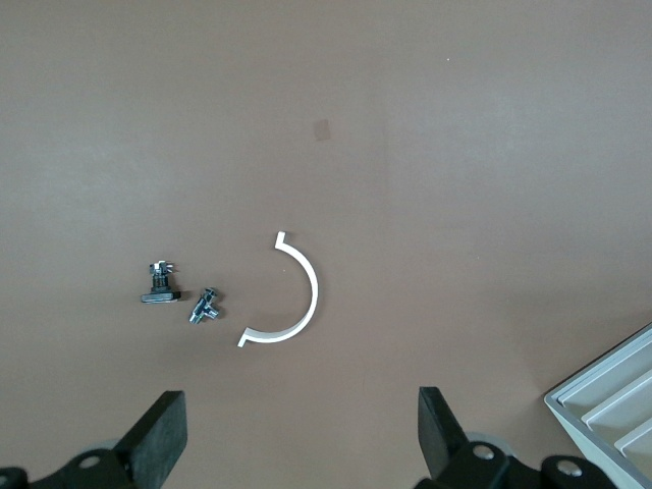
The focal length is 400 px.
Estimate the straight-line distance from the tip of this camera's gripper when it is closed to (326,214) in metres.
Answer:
0.463

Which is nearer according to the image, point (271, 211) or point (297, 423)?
point (271, 211)

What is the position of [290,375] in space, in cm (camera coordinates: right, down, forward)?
(-6.3, 20.8, 64.8)

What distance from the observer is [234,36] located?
0.577 meters

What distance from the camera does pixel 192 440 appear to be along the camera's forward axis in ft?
2.179

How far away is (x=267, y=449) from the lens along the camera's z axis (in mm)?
666

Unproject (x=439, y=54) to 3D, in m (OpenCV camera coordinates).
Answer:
(0.163, -0.288, 0.580)

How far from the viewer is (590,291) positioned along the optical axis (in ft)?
2.058

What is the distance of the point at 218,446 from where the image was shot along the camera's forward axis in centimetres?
66.6

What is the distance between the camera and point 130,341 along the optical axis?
0.641m

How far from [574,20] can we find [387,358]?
1.902 feet

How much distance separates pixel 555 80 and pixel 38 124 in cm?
78.4

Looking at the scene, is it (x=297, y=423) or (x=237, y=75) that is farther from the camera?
(x=297, y=423)

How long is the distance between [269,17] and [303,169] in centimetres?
22.4

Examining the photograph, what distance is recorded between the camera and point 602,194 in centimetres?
60.7

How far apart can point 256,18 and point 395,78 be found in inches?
8.77

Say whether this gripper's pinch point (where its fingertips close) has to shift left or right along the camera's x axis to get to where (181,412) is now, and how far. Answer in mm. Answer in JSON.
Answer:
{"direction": "left", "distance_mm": 46}

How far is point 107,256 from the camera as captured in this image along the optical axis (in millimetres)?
622

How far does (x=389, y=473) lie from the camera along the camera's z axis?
67.2 centimetres

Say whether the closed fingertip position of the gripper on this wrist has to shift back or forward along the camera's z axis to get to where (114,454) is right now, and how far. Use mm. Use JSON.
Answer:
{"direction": "back", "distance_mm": 54}

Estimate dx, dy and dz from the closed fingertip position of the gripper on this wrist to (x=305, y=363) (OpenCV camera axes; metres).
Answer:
(-0.029, 0.124, 0.481)

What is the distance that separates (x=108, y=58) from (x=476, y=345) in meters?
0.722

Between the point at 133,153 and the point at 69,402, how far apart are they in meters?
0.430

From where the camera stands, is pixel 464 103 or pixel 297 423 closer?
pixel 464 103

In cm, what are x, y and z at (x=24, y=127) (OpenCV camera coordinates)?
(-46.3, -18.4, 59.6)
